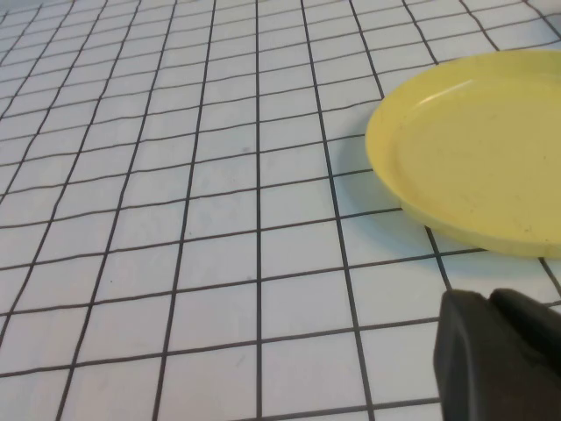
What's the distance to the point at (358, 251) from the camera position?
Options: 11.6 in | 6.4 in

11.6 in

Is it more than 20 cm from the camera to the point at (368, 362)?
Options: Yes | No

Yes

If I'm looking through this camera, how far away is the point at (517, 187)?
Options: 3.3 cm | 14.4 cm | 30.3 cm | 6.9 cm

30.3 cm

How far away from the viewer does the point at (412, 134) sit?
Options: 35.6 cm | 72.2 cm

35.6 cm

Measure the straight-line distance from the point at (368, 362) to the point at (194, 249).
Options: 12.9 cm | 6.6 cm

12.9 cm

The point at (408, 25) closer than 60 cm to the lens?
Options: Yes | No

Yes

